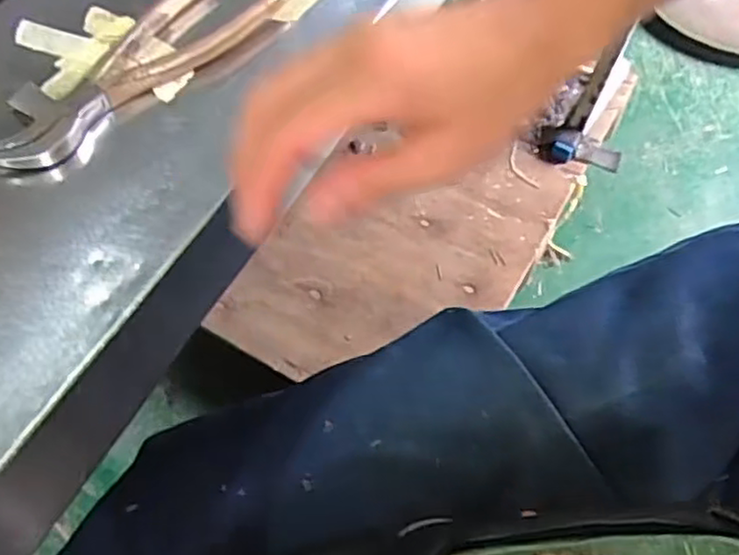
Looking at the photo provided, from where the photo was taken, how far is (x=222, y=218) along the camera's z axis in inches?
13.42

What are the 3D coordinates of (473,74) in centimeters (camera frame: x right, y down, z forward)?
(4.3, -8.5, 29.4)

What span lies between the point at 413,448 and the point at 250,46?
24.8 centimetres

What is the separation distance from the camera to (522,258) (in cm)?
105.2

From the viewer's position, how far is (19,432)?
0.280 meters

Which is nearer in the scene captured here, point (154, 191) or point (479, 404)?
point (154, 191)

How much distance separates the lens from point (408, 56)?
0.936 feet

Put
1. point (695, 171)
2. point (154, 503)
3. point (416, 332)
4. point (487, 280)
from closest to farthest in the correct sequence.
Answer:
point (154, 503) → point (416, 332) → point (487, 280) → point (695, 171)

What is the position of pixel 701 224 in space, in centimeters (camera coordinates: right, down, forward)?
(56.7, -9.2, 123.6)

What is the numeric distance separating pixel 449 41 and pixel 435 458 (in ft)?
0.717

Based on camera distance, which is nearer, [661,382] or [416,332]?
[661,382]

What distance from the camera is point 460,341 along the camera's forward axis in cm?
42.4

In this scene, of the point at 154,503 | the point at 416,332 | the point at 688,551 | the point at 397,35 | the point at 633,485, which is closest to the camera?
the point at 688,551

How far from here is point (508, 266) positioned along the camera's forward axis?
1037mm

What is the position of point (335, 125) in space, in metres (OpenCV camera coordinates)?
(-0.014, -0.062, 0.283)

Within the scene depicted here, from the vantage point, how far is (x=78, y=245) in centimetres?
33.2

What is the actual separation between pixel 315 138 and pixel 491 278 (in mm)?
772

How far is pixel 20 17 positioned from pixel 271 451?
31.1cm

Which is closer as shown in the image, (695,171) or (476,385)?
(476,385)

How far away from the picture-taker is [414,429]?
1.286 ft

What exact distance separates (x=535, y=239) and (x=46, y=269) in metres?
0.846

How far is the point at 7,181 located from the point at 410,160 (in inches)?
8.64

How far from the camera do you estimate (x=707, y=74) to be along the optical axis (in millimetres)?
1407
